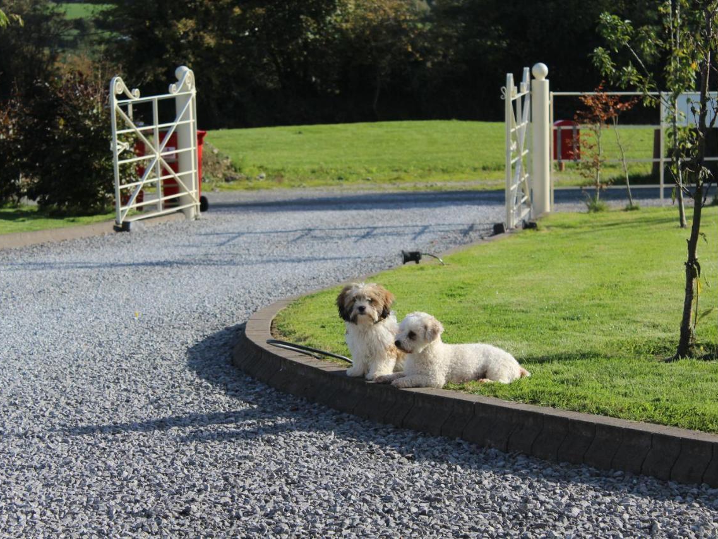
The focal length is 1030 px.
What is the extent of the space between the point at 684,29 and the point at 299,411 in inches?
163

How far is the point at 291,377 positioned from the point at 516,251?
618 centimetres

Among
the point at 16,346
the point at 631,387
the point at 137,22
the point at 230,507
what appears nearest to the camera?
the point at 230,507

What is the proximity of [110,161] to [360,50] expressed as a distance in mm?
27332

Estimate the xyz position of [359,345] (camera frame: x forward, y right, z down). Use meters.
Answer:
(6.41, 0.00, 0.48)

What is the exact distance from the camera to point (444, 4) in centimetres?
4632

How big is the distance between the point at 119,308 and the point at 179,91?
8.93 meters

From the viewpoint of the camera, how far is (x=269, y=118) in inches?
1718

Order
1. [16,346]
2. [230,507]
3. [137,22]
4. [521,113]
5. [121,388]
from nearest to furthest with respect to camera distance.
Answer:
[230,507]
[121,388]
[16,346]
[521,113]
[137,22]

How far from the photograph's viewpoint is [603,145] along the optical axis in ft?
95.2

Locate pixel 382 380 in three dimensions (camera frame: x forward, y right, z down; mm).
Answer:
(6332, 148, 680)

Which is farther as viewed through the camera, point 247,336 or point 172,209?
point 172,209

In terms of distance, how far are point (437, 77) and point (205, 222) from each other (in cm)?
2614

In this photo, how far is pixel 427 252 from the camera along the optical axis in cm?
1375

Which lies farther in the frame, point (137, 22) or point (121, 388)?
point (137, 22)

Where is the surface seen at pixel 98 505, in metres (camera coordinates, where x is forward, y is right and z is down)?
(4.89, -1.24, 1.12)

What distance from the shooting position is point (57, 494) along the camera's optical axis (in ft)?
16.6

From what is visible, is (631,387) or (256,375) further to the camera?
(256,375)

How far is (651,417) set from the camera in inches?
210

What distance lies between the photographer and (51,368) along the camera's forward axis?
782 centimetres

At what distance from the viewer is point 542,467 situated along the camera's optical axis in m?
5.24

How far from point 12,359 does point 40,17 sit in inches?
1548

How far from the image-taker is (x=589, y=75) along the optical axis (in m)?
42.9
